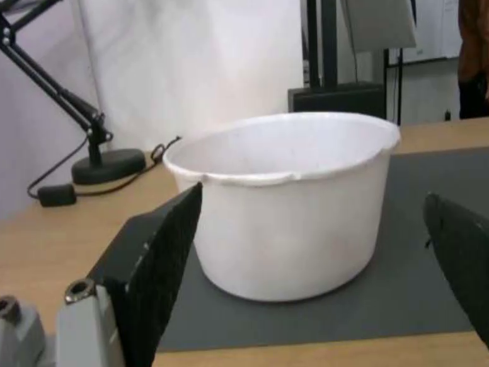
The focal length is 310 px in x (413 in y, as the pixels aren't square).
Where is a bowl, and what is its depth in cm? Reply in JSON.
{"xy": [288, 198], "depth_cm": 21.8}
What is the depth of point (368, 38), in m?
1.899
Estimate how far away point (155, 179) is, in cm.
60.6
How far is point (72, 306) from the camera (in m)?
0.071
